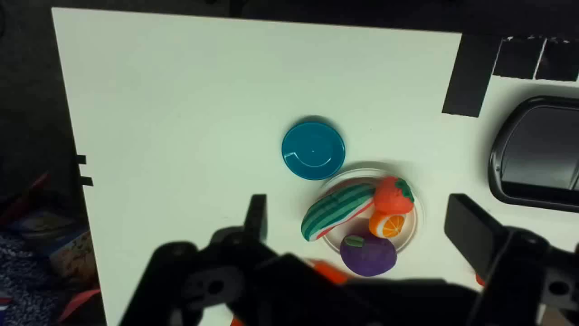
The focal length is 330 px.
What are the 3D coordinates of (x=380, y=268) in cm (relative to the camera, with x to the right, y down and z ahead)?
(13.8, 16.1, 51.6)

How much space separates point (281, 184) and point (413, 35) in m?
0.299

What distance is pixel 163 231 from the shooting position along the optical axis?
25.17 inches

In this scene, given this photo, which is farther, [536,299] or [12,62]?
[12,62]

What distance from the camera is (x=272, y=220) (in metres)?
0.591

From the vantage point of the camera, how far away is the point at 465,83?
1.510ft

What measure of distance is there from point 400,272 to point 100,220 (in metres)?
0.579

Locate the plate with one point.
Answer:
(336, 233)

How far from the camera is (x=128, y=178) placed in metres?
0.606

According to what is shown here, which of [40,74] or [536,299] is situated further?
[40,74]

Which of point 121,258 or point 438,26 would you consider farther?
point 438,26

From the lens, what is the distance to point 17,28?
1.340 metres

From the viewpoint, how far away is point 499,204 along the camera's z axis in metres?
0.517

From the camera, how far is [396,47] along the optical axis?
0.457 m

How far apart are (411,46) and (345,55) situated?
0.293 feet

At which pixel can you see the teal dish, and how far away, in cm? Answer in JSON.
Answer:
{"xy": [313, 151], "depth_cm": 52.6}

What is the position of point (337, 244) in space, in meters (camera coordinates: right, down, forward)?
(0.080, 0.138, 0.575)

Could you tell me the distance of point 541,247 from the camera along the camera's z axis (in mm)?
111

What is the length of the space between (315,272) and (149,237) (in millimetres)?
638
